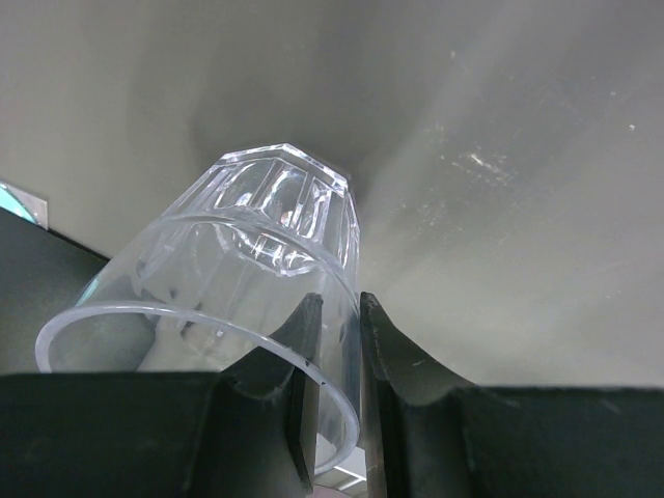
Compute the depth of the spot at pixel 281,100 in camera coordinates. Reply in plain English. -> Looks like 0.141 m.
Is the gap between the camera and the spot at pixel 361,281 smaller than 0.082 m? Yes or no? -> no
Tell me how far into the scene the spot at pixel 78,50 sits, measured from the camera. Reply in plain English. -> Depth: 0.139 m.
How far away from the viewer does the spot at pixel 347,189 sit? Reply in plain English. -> The depth is 0.160 m.
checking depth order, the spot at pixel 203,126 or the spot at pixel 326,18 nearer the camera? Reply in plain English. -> Looks like the spot at pixel 326,18.
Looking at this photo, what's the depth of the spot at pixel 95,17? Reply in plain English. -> The camera is 0.131 m from the spot at pixel 95,17.
